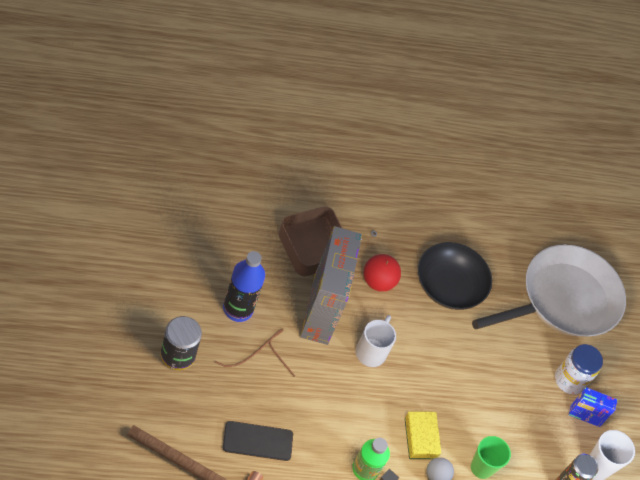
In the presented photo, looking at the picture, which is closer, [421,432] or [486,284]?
[421,432]

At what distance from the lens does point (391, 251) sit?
3081 millimetres

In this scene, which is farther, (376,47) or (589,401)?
(376,47)

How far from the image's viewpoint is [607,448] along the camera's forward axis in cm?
287.0

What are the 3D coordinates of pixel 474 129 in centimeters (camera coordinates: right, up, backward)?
(38.0, 27.2, -332.1)

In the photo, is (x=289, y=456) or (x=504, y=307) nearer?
(x=289, y=456)

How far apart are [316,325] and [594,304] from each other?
69.0 centimetres

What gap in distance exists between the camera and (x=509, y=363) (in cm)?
298.7

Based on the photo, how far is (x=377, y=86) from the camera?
3.33 m

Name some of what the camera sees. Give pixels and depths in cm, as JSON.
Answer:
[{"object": "cup", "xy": [612, 453], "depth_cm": 287.1}, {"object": "box", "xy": [592, 407], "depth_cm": 289.2}]

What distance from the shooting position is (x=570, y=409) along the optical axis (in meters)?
2.95

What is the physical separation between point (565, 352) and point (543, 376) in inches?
3.45

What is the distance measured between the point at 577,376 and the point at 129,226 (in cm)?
102.9

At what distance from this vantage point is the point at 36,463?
2648 millimetres

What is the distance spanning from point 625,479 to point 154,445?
3.316 feet

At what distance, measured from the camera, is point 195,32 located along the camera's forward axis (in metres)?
3.31

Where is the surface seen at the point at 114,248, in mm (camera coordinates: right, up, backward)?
(-447, -19, -2939)

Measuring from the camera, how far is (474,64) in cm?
343.4
